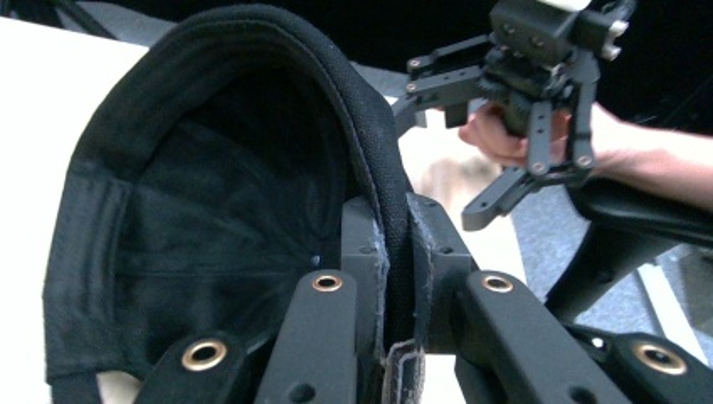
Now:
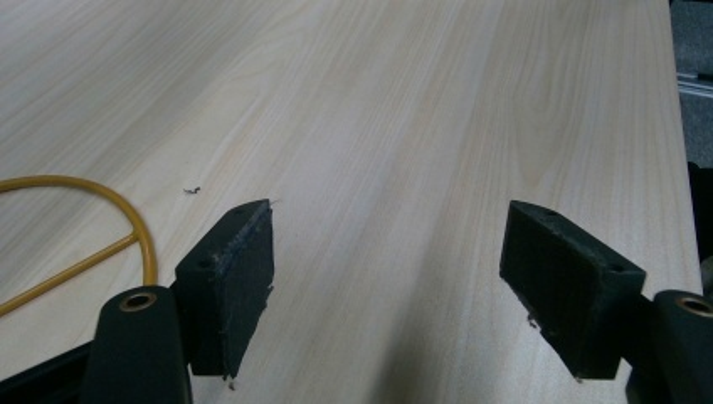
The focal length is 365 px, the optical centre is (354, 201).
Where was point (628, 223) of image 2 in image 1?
out of view
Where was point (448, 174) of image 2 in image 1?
out of view
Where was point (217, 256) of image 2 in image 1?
on the gripper
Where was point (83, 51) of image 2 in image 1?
out of view
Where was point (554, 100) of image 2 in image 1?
out of view
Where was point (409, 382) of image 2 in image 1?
out of view
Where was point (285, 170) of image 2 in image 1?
out of view
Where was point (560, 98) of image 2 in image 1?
out of view
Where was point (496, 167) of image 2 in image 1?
out of view
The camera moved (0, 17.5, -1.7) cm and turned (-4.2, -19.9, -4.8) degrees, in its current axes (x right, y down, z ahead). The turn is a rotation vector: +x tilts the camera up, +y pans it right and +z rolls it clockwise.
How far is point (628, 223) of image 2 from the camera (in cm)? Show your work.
Same point in image 1: out of view, so can't triangulate
Estimated depth ≈ 16.2 cm
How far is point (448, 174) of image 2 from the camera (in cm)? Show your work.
Same point in image 1: out of view, so can't triangulate
Estimated depth ≈ 18.2 cm
